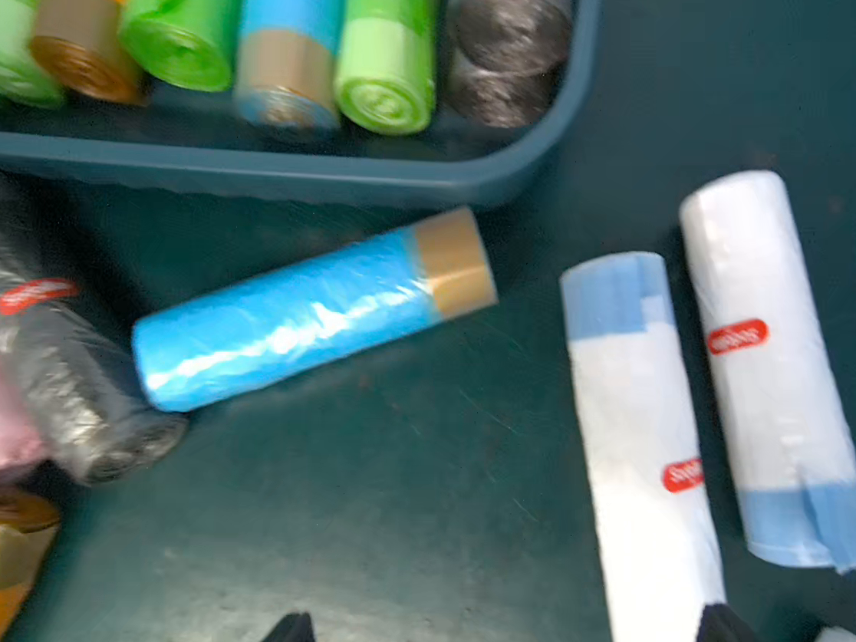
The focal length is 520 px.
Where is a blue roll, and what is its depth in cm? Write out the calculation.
Location: (327, 307)
Edges: (140, 375), (484, 251)
Span in the image = sqrt((484 - 140)**2 + (375 - 251)**2) = 366 px
Real span ~ 15.0 cm
Distance from the camera = focal length * real span / span in the image = 520 * 15.0 / 366 = 21.3 cm
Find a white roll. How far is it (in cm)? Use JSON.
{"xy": [793, 458], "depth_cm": 19.7}
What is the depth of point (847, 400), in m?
0.243
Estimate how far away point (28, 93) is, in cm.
25.5
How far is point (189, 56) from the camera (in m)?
0.240
